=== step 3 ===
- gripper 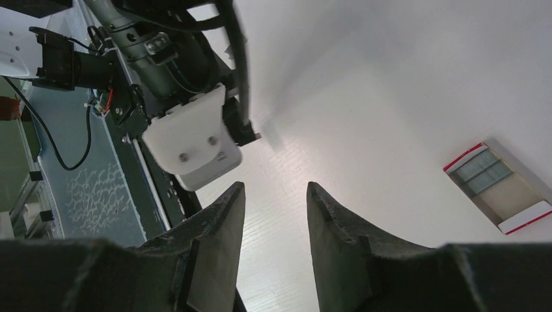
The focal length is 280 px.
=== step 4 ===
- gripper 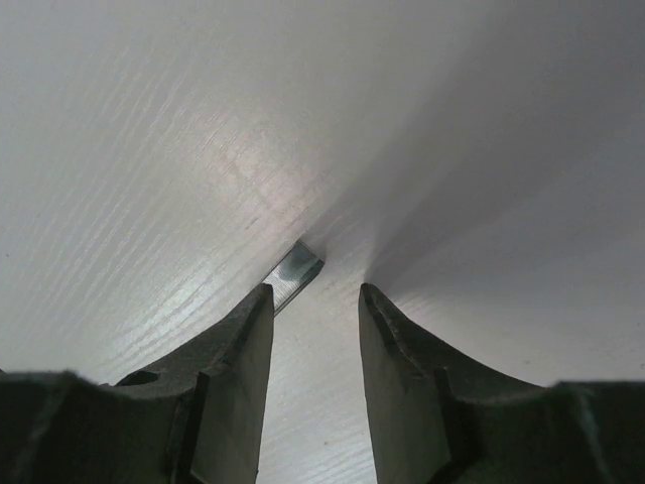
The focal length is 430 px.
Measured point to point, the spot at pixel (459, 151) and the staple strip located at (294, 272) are 0.07 m apart.
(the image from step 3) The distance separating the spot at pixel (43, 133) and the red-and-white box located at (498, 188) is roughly 0.98 m.
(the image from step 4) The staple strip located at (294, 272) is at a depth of 0.15 m.
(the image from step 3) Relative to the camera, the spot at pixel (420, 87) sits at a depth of 0.26 m.
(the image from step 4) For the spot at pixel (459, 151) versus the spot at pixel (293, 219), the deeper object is the spot at pixel (293, 219).
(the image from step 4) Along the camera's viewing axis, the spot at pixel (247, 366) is 0.08 m out.
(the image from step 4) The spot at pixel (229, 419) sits 0.07 m from the camera.
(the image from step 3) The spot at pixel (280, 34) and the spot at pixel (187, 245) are 0.31 m apart.
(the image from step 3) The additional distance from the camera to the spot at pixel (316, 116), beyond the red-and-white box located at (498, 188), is 0.09 m.
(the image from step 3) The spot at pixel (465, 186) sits 0.24 m from the camera.
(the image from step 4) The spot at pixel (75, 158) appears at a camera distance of 0.16 m.
